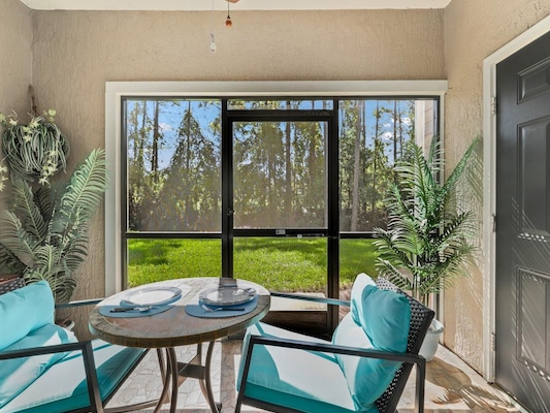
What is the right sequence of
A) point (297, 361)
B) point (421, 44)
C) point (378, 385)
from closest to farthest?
point (378, 385)
point (297, 361)
point (421, 44)

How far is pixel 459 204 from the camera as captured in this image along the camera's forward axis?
231cm

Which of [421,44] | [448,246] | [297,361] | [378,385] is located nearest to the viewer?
[378,385]

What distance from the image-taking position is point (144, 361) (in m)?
2.27

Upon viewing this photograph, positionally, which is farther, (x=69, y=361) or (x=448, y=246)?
(x=448, y=246)

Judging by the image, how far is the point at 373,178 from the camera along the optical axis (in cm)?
262

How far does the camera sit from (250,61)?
2591mm

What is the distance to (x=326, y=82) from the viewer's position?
100 inches

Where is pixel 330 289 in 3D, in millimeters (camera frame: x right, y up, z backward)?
(504, -747, -2629)

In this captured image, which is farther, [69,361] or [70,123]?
[70,123]

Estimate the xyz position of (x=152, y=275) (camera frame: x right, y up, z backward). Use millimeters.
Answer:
(-1118, -627, -2707)

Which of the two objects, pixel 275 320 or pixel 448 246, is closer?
pixel 448 246

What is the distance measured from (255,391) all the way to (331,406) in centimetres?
33

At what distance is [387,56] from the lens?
256 centimetres

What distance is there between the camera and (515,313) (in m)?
1.80

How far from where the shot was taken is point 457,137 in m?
2.36

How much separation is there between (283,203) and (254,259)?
22.3 inches

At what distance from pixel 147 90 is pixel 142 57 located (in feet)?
0.99

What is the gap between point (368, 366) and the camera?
118cm

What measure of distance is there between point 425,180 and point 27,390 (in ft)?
8.45

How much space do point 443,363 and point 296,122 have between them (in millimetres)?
2275

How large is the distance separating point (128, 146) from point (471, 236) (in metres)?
2.91

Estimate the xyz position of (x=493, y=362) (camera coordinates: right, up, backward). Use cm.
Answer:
(150, -107, -197)
